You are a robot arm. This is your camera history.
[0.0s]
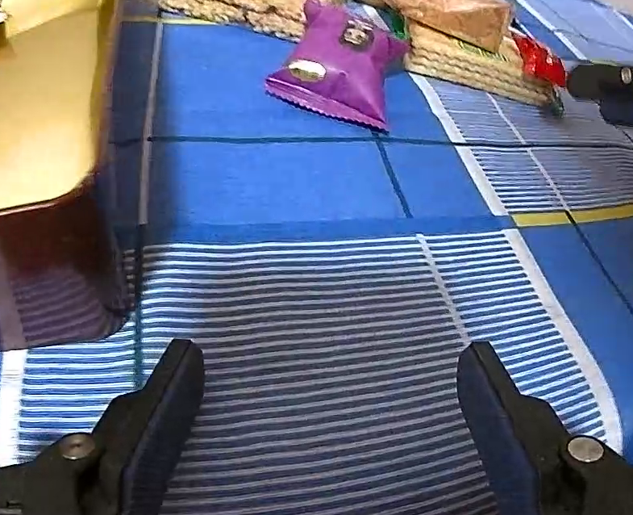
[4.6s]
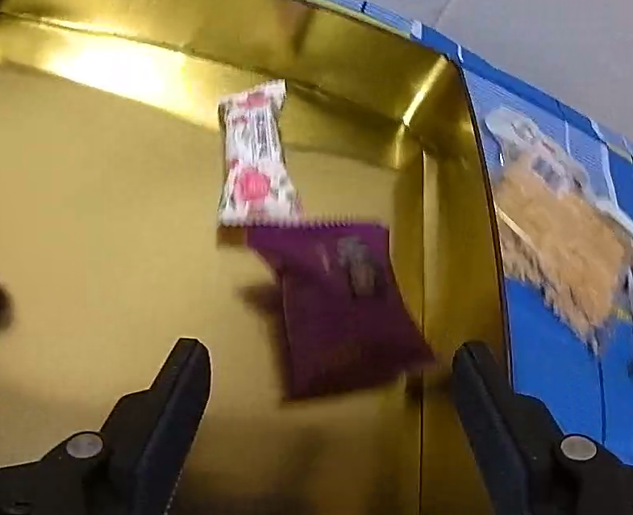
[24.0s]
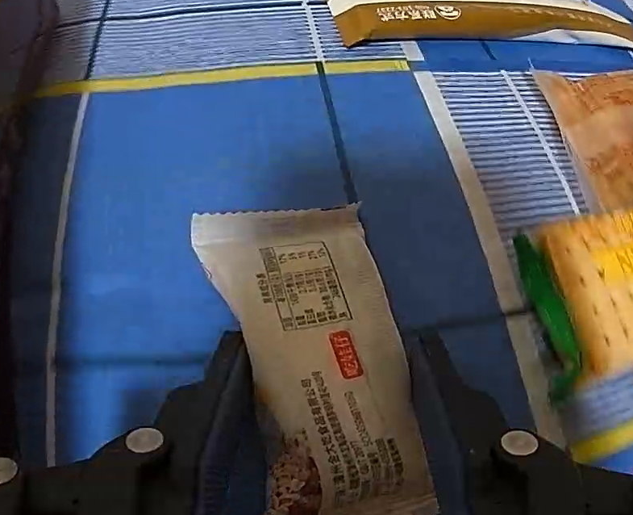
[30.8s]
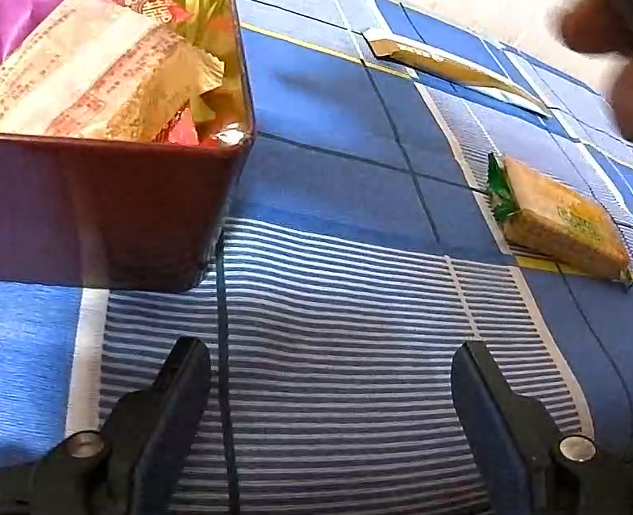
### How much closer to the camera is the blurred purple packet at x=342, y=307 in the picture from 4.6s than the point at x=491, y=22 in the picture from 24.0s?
3.6 cm.

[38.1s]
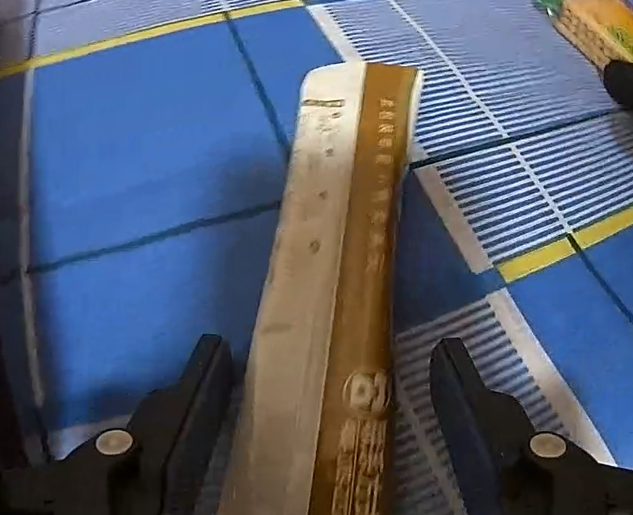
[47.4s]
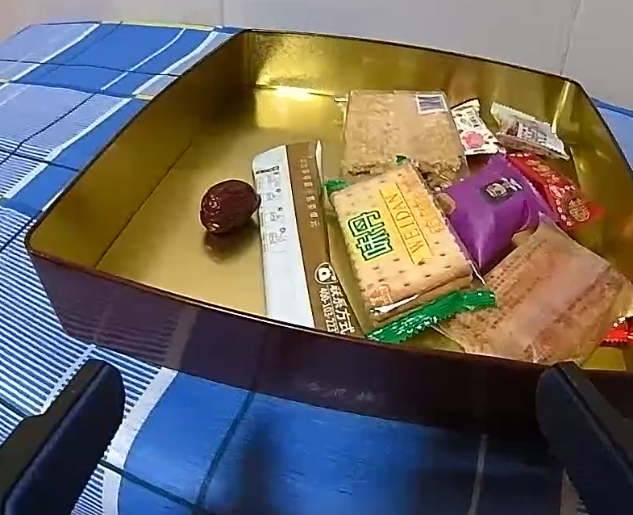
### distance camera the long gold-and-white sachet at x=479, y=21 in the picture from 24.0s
19.3 cm.

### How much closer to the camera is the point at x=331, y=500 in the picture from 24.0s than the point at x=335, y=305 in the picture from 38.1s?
2.5 cm.

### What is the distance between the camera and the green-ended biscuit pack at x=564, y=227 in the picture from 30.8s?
22.8 cm.

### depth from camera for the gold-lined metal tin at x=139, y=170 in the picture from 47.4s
26.4 cm.

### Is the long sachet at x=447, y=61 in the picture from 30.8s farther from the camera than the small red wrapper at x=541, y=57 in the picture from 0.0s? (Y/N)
Y.

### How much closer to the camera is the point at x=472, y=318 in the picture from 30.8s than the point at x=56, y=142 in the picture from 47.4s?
14.2 cm.

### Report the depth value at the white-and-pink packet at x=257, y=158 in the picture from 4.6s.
19.8 cm.

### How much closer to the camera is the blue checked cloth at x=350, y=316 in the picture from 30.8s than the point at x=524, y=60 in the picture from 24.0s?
3.6 cm.

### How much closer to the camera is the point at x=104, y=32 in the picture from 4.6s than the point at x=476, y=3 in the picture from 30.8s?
27.1 cm.

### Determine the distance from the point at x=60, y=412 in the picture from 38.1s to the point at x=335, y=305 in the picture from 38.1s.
8.0 cm.

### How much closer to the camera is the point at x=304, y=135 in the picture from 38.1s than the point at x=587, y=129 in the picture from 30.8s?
26.7 cm.

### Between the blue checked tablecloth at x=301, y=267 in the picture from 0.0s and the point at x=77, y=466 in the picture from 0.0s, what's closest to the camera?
The point at x=77, y=466 in the picture from 0.0s.

